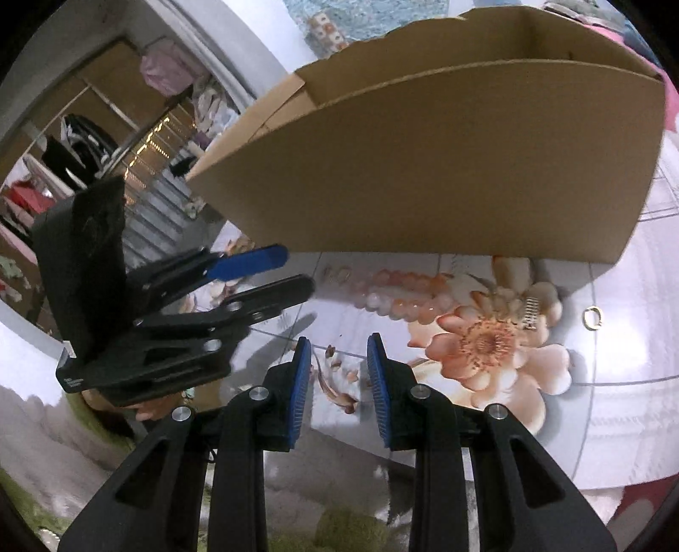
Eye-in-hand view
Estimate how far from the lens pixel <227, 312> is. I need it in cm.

12.5 centimeters.

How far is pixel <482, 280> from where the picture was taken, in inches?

5.2 inches.

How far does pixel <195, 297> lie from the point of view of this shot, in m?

0.300 meters.

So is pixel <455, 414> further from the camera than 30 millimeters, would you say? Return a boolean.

True

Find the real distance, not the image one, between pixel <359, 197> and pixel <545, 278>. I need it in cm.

11.4 centimeters.

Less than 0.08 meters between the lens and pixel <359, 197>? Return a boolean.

False

